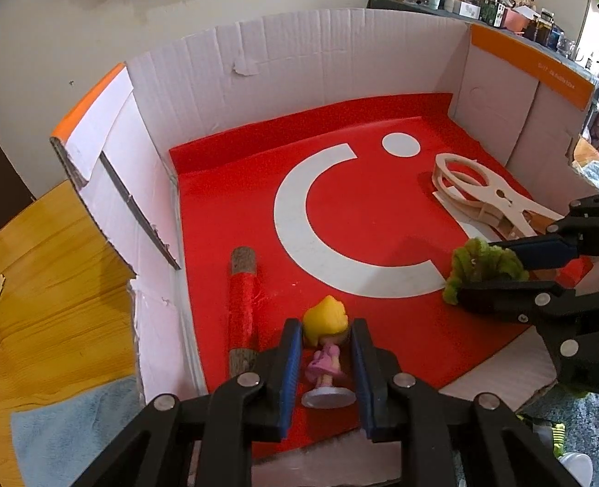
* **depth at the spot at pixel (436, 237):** 16 cm.
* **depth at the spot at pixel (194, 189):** 20 cm.
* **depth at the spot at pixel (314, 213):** 18 cm.
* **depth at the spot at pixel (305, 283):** 15 cm.
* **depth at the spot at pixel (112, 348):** 14 cm.
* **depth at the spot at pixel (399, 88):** 21 cm.
